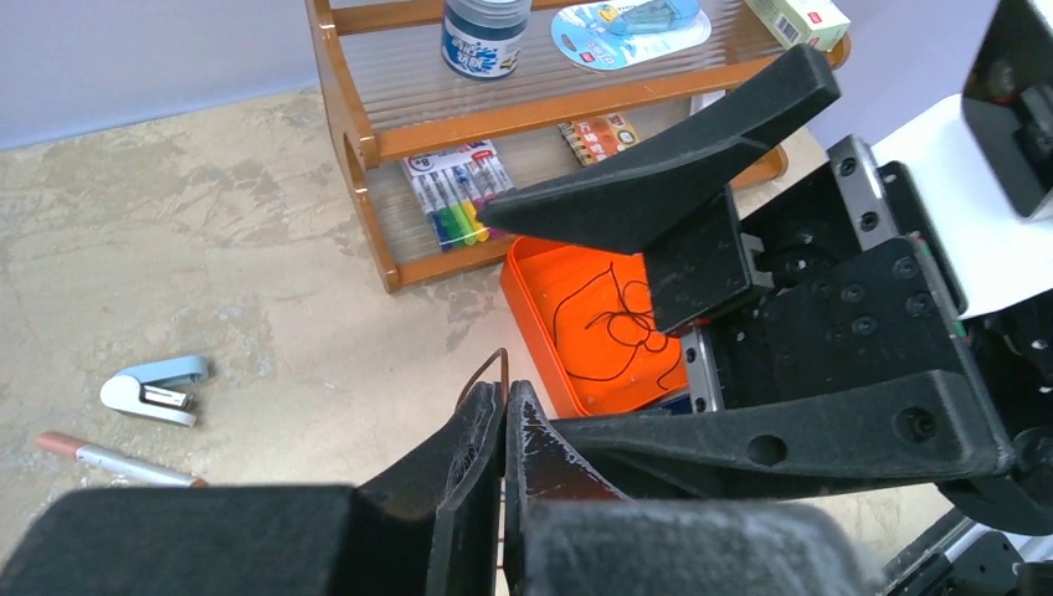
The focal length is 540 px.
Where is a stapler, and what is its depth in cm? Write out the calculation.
Location: (137, 394)
Edge pixels: (147, 417), (158, 361)
Apparent size = sqrt((158 - 147)**2 + (417 - 361)**2) = 57 px
Actual size ~ 4.4 cm
Distance from the camera = focal length * actual size / apparent size = 540 * 4.4 / 57 = 41.7 cm
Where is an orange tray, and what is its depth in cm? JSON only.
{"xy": [609, 363], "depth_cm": 52.3}
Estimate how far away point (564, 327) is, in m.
0.529
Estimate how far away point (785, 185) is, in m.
0.673
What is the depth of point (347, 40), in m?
0.420
